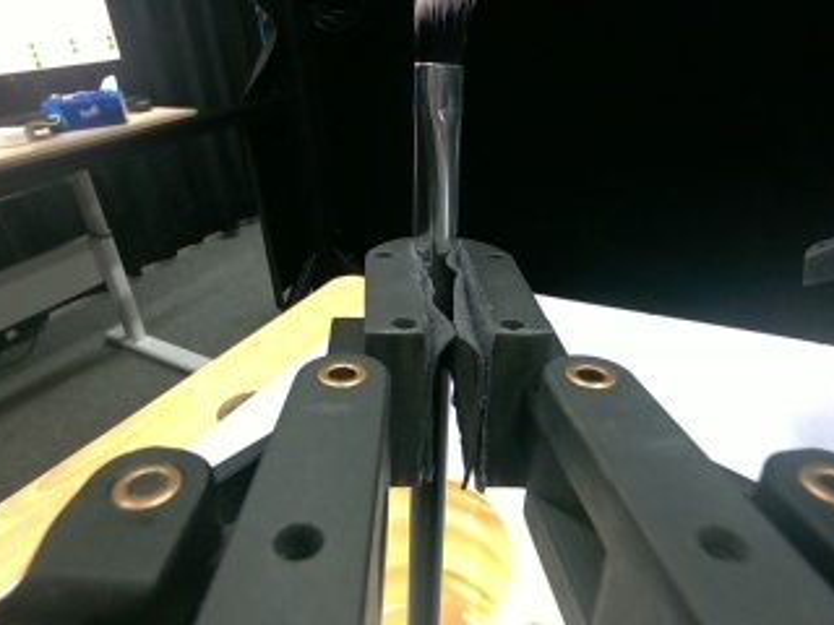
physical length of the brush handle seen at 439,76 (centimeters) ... 4
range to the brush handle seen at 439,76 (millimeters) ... 100
